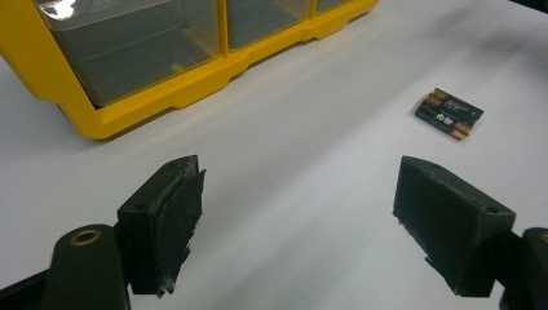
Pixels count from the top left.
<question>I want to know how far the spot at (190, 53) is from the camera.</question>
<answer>23.5 centimeters</answer>
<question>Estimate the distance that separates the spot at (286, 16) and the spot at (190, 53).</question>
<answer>11.3 centimeters</answer>
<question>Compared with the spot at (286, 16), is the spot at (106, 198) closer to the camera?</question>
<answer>Yes</answer>
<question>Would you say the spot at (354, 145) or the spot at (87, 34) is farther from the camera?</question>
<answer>The spot at (354, 145)</answer>
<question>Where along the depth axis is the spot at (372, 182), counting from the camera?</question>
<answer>22.2 centimeters</answer>
